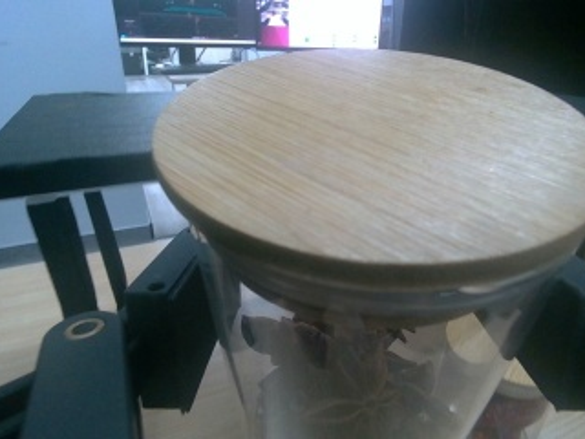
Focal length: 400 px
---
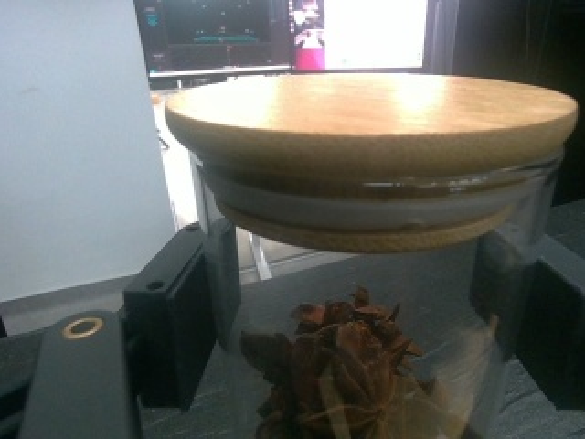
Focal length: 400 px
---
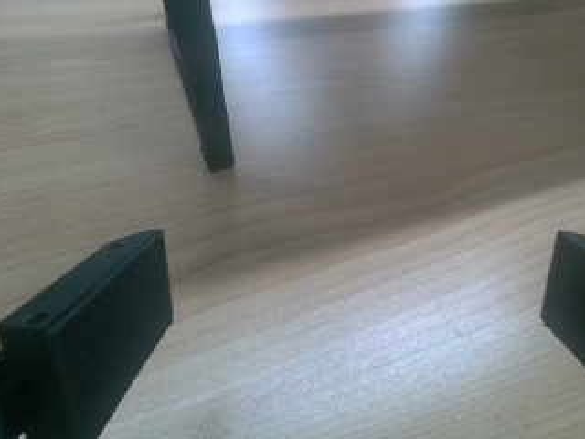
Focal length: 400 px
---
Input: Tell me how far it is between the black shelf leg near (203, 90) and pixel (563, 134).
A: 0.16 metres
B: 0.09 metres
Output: A: 0.16 metres
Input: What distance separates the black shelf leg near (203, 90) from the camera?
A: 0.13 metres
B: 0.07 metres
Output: A: 0.13 metres
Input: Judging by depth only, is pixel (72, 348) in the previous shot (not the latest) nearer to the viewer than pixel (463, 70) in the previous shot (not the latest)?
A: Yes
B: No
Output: A: Yes
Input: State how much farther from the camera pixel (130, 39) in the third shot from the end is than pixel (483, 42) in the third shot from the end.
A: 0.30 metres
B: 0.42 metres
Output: A: 0.30 metres
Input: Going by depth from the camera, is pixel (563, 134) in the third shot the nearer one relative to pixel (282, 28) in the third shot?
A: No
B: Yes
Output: B: Yes
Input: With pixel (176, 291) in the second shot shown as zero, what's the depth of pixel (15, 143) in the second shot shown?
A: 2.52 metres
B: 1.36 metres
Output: B: 1.36 metres
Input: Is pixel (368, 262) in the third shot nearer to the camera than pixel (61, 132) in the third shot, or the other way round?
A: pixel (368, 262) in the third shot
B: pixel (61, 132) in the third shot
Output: A: pixel (368, 262) in the third shot
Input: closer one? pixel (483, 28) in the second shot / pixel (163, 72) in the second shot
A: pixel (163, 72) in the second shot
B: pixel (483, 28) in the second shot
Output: B: pixel (483, 28) in the second shot
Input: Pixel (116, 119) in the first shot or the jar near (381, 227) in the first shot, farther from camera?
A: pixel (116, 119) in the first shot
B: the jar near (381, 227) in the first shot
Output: A: pixel (116, 119) in the first shot
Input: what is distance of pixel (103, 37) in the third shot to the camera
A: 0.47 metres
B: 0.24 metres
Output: B: 0.24 metres
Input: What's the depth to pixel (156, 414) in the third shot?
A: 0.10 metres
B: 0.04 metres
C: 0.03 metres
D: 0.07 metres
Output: A: 0.10 metres
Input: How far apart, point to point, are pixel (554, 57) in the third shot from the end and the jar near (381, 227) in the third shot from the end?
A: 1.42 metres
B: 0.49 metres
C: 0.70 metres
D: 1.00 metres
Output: A: 1.42 metres
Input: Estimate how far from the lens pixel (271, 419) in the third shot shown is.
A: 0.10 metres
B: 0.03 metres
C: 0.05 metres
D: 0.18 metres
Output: A: 0.10 metres
